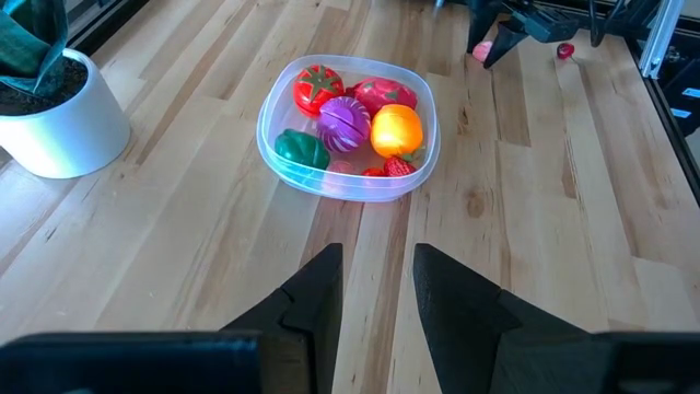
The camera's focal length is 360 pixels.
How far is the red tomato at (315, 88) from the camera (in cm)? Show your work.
Physical span: about 5.0 cm
Edges: (297, 105), (334, 72)
Span in pixels = sqrt((334 - 297)^2 + (105 - 72)^2) = 50 px
Distance from the camera = focal length * physical span / span in pixels = 360 * 5.0 / 50 = 36.0 cm
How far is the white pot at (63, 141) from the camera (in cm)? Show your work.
Physical span: about 9.8 cm
Edges: (26, 169), (107, 87)
Span in pixels = sqrt((107 - 26)^2 + (169 - 87)^2) = 115 px
Distance from the camera = focal length * physical span / span in pixels = 360 * 9.8 / 115 = 30.7 cm
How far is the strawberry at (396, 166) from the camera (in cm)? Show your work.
Physical span: about 2.6 cm
Edges: (384, 166), (412, 166)
Span in pixels = 412 - 384 = 28 px
Distance from the camera = focal length * physical span / span in pixels = 360 * 2.6 / 28 = 33.4 cm
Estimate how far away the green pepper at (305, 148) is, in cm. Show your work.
Physical span: about 5.1 cm
Edges: (276, 139), (330, 157)
Span in pixels = sqrt((330 - 276)^2 + (157 - 139)^2) = 57 px
Distance from the camera = focal length * physical span / span in pixels = 360 * 5.1 / 57 = 32.2 cm
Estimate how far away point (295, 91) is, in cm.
35.8
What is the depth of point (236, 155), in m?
0.350
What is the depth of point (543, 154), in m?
0.394
